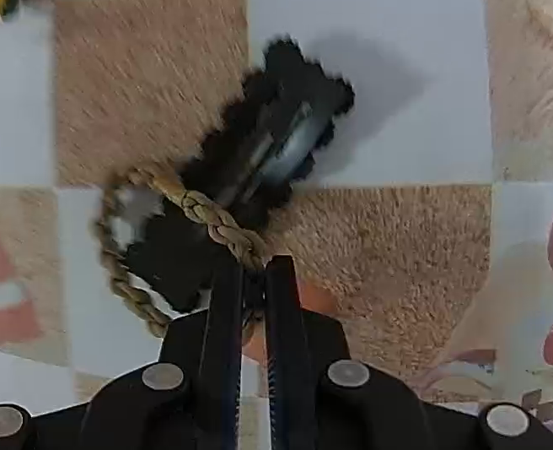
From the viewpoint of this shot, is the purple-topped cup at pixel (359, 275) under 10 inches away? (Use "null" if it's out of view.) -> null
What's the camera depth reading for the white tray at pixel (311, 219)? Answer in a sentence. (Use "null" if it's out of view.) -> null
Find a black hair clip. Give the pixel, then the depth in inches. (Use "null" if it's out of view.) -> (271, 130), 5.2 inches
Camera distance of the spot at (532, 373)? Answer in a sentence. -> Its depth is about 5.4 inches.
